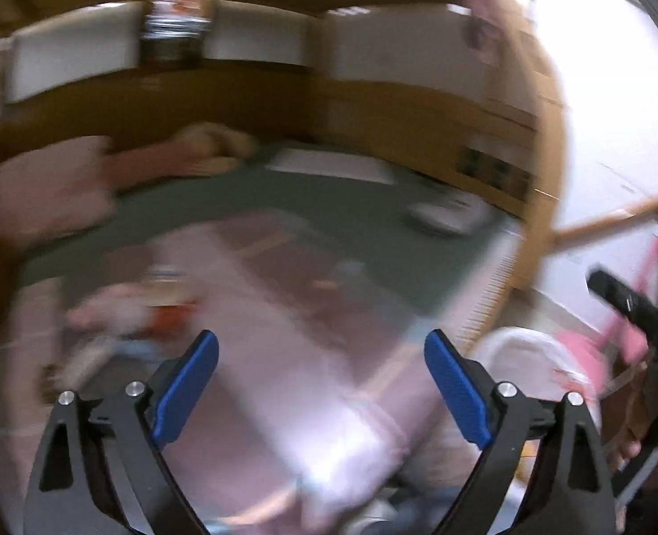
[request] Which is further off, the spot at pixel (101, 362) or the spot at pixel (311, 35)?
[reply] My answer is the spot at pixel (311, 35).
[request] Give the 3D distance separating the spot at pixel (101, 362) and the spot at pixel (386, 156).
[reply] Straight line: 147.5 centimeters.
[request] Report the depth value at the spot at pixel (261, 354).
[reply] Roughly 37.1 centimeters.
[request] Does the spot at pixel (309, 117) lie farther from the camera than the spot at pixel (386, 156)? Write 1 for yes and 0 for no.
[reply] 1
